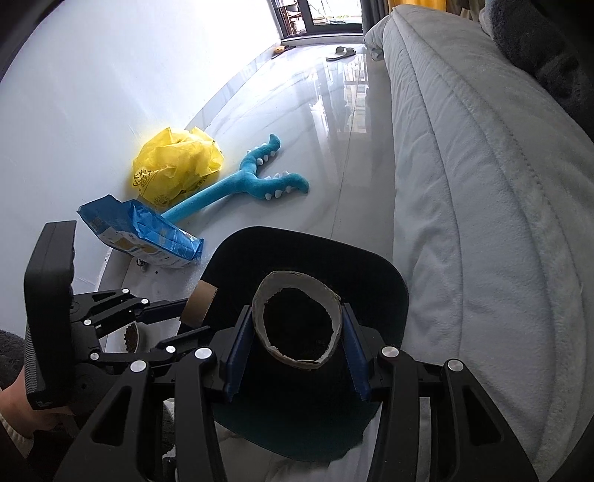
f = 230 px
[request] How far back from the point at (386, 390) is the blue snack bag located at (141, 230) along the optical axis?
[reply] 34.7 centimeters.
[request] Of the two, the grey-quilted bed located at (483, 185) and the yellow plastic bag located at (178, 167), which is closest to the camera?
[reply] The grey-quilted bed.
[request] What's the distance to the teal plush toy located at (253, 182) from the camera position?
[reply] 62.7 centimeters.
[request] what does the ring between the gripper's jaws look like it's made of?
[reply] cardboard, by the look of it
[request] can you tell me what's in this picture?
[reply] a black gripper is holding a cardboard-looking ring over a dark seat-like surface, with a quilted grey bed or couch on the right and some bags and a blue tentacle-like thing on the shiny floor.
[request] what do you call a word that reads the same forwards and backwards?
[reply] a palindrome
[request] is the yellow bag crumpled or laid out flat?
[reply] it's crumpled up in a heap.
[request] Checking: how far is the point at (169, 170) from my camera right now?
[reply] 63.0 centimeters.
